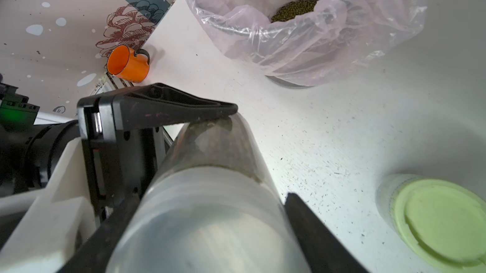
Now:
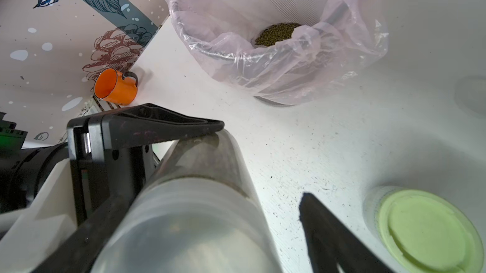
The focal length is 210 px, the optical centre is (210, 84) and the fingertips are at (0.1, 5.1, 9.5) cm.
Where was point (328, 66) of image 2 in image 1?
[352, 44]
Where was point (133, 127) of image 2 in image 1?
[144, 108]
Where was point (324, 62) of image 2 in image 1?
[347, 39]
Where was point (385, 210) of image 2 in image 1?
[402, 198]
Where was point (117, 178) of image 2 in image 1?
[128, 159]
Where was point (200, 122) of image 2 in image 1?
[213, 105]
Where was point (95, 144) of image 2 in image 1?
[107, 124]
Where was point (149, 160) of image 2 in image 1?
[159, 140]
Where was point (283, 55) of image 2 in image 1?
[303, 30]
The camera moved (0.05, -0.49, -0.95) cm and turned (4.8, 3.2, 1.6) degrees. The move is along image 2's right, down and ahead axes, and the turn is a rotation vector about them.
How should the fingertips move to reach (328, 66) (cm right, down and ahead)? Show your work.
Match in image 1: (352, 44)
Lens distortion: small
With the camera's turn undone = (352, 44) rotated by (-4.8, -3.2, -1.6) degrees = (333, 59)
Shift in y = 59 − 66 = -7 px, too small to triangulate
Estimated depth ≈ 25.2 cm
Right of the camera ≈ 14.2 cm
Down from the camera ≈ -2.0 cm
From the fingertips = (right, down, depth) − fingertips = (14.2, -2.0, 25.2) − (0.1, 5.1, 9.5) = (14.1, -7.1, 15.7) cm
Between the fingers? no
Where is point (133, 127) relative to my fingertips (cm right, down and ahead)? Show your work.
Match in image 1: (144, 108)
Lens distortion: small
With the camera's turn undone = (144, 108) rotated by (-4.8, -3.2, -1.6) degrees = (131, 129)
Shift in x = 131 − 133 = -2 px, too small to triangulate
Estimated depth ≈ 13.0 cm
Right of the camera ≈ -4.8 cm
Down from the camera ≈ 2.5 cm
From the fingertips = (right, down, depth) − fingertips = (-4.8, 2.5, 13.0) − (0.1, 5.1, 9.5) = (-4.9, -2.6, 3.5) cm
Between the fingers? no
